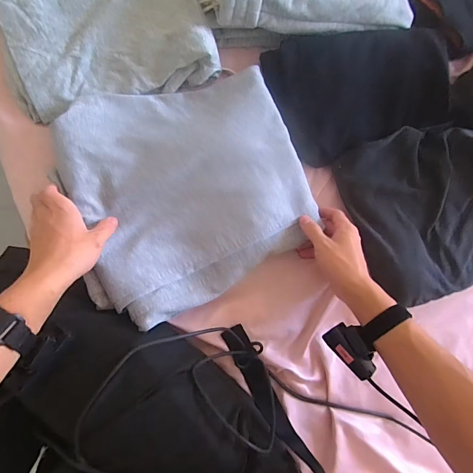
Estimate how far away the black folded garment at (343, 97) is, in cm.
52.7
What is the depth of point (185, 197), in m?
0.438
